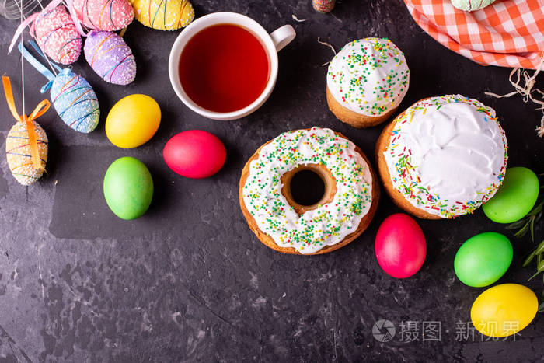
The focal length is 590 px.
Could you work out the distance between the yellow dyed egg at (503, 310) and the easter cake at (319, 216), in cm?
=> Roughly 17.8 centimetres.
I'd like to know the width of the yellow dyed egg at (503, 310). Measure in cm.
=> Roughly 4.4 centimetres.
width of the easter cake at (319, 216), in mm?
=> Roughly 122 millimetres.
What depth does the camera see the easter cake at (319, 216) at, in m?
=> Roughly 0.514 metres.
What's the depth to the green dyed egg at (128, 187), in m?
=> Roughly 0.533 metres.
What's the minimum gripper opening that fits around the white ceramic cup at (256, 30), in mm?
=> Roughly 119 millimetres.
